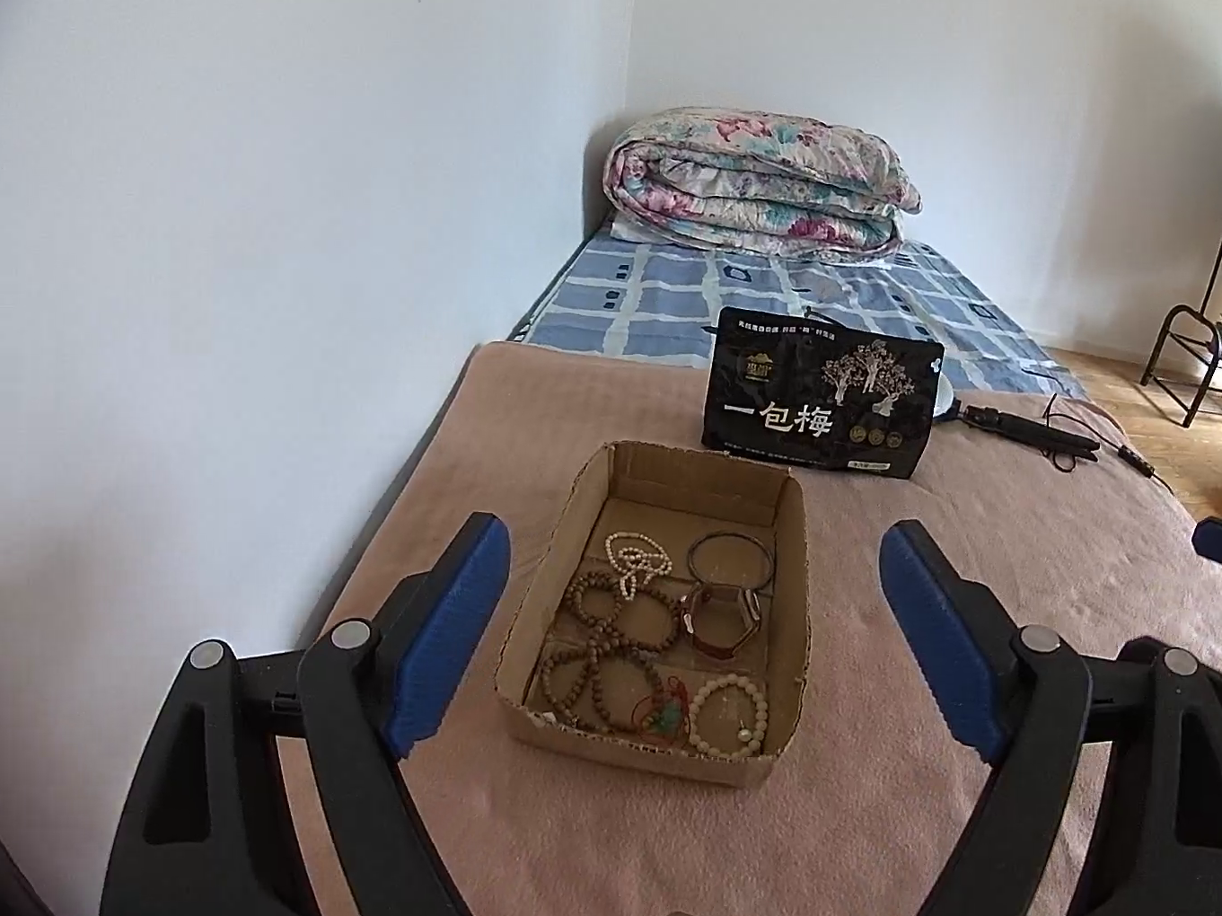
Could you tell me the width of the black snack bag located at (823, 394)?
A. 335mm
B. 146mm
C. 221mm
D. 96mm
B

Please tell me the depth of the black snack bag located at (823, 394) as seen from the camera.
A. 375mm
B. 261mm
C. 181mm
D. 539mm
D

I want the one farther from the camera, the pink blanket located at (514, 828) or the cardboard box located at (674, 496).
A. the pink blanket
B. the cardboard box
B

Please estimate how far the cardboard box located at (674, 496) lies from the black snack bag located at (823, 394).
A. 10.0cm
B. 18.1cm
B

